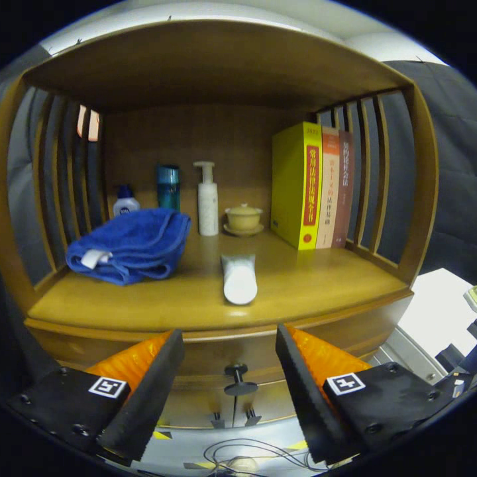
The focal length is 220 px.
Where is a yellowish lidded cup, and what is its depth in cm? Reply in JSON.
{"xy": [243, 217], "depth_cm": 45.9}
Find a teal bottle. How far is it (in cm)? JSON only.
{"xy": [168, 187], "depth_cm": 44.2}
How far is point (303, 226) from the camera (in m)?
0.385
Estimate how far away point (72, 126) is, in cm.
26.9
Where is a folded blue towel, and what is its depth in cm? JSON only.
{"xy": [130, 245], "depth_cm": 27.9}
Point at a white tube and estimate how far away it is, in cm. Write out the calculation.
Pixel: (239, 278)
Opposite edges: (223, 280), (255, 278)
Apparent size = sqrt((255 - 223)^2 + (280 - 278)^2) = 32 px
Actual size ≈ 3.9 cm
Depth = focal length * actual size / apparent size = 220 * 3.9 / 32 = 26.8 cm
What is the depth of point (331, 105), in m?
0.357
